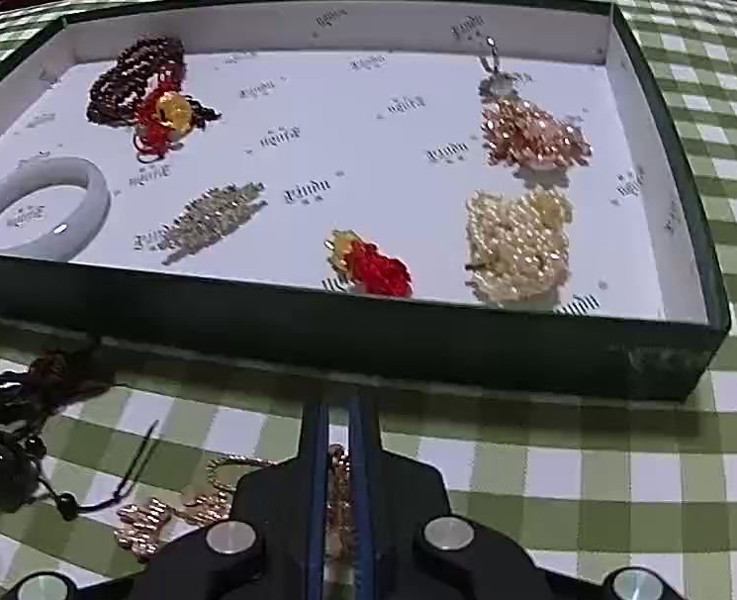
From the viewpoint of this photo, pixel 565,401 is 16 centimeters away.
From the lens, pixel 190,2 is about 31 centimeters away.
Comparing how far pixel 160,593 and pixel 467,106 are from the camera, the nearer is pixel 160,593.
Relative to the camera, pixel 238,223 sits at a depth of 22 centimeters.
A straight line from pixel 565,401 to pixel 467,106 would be 15 centimeters long.
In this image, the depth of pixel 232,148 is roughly 25 centimeters.
